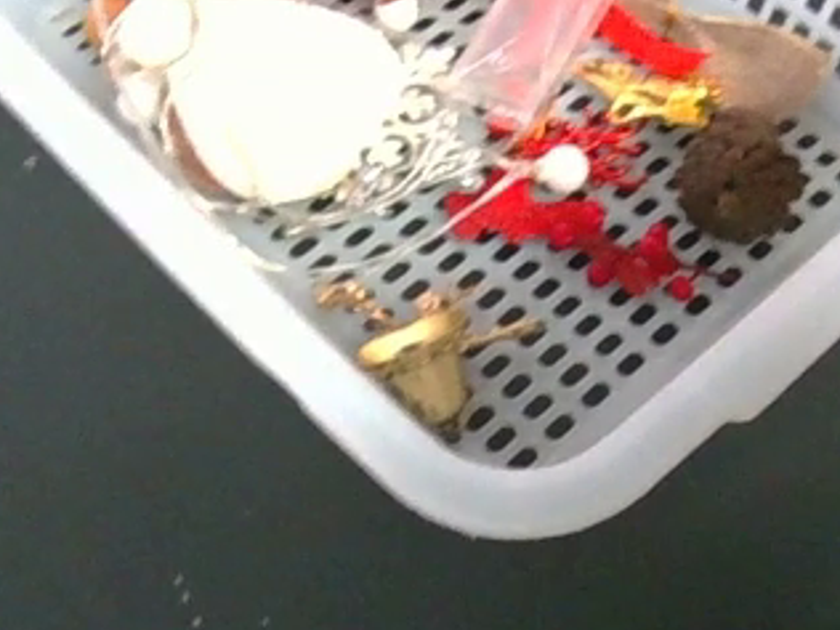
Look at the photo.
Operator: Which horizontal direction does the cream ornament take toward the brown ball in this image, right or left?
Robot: right
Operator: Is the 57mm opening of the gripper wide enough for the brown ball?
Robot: yes
